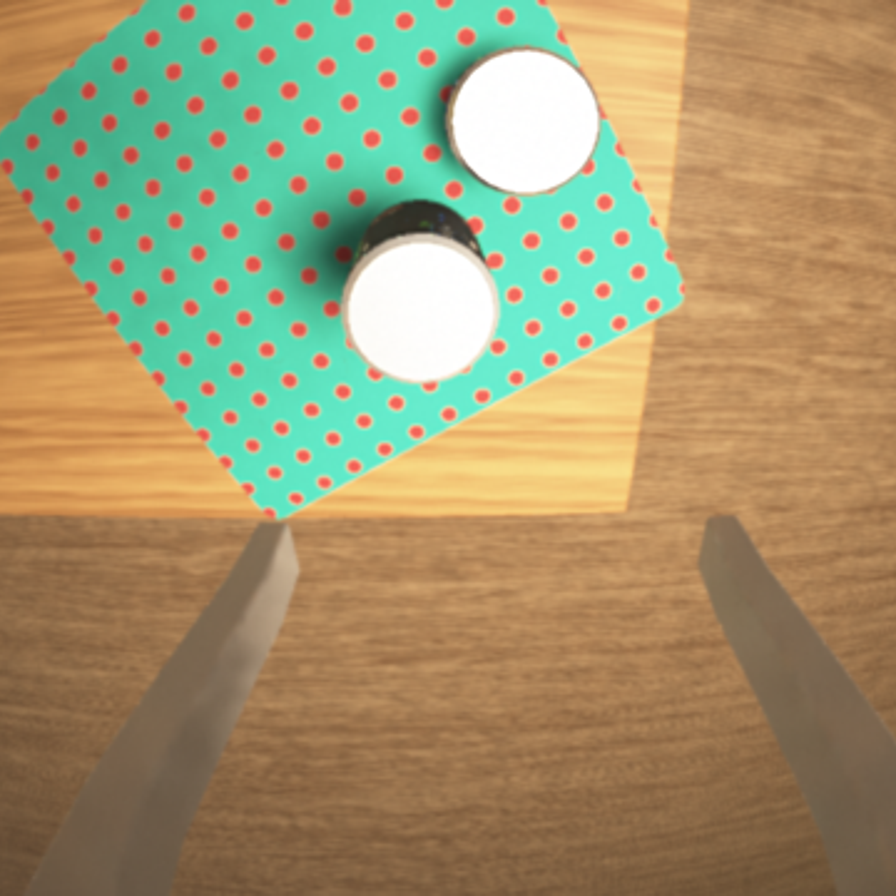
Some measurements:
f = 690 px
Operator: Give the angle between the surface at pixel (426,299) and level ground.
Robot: 0°
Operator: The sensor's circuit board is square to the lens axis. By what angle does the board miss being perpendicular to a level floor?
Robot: 60°
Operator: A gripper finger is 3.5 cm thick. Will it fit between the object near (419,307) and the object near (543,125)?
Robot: no
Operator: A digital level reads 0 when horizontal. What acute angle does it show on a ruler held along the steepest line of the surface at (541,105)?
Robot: 0°
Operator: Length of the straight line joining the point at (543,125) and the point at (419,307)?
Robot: 12.9 cm
